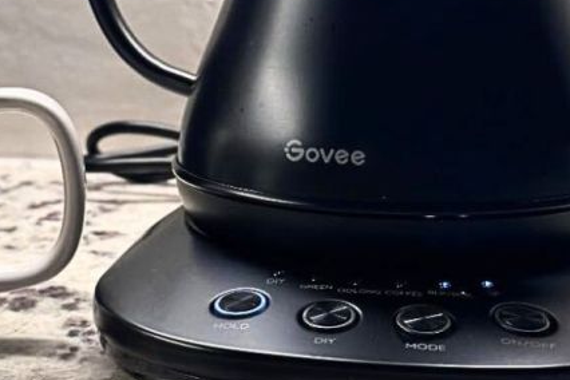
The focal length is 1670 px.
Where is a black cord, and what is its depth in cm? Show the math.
Location: (133, 157)
Edge pixels: (87, 150), (174, 154)
Size in the image = √((174 − 87)² + (154 − 150)²) = 87 px
Physical size ≈ 4.3 cm
Distance = focal length × physical size / size in the image = 1670 × 4.3 / 87 = 82.5 cm
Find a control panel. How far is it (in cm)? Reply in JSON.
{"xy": [395, 335], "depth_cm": 49.3}
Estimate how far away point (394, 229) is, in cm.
51.6
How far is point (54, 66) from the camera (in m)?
0.887
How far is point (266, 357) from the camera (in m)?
0.488
